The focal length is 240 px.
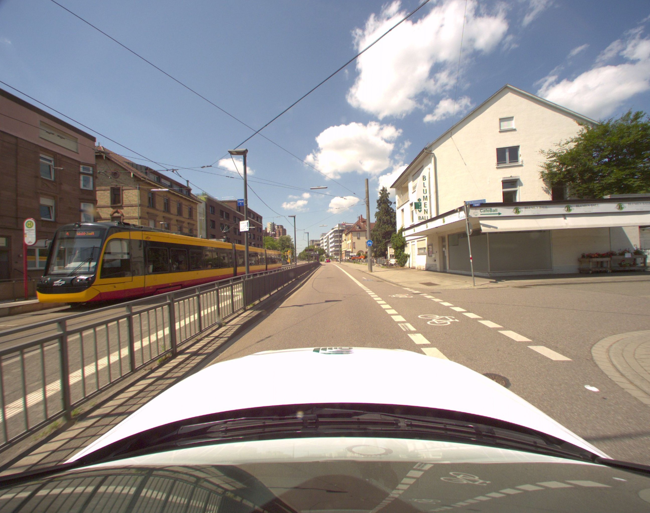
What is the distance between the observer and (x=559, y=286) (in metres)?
9.59

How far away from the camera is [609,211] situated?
36.4ft

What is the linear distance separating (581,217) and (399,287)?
8760 millimetres

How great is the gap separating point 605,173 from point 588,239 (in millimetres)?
4918

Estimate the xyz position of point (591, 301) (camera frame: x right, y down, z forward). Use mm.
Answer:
(7134, 1251, 6611)

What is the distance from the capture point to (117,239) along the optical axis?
10035 millimetres

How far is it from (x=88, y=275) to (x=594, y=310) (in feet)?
51.0

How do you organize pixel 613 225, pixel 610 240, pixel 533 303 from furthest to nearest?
pixel 610 240, pixel 613 225, pixel 533 303

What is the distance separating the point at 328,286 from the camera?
13.0 m

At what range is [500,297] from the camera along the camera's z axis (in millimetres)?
7907

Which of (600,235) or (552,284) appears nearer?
(552,284)

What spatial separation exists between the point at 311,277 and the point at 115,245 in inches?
491

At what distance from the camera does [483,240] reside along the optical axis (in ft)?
44.9

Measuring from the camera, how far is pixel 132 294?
10413 mm

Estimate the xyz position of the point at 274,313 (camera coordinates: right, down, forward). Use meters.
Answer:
(-1.51, 1.60, 6.69)

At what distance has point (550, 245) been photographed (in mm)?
13249

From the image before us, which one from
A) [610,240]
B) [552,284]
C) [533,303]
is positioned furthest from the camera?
[610,240]

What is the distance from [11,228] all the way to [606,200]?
1530 inches

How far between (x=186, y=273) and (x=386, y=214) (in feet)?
138

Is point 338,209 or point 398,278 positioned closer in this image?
point 398,278

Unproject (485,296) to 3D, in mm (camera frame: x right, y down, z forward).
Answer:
(5250, 1378, 8189)

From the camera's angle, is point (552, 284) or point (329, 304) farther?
point (552, 284)

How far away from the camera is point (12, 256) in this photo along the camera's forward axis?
1792 centimetres
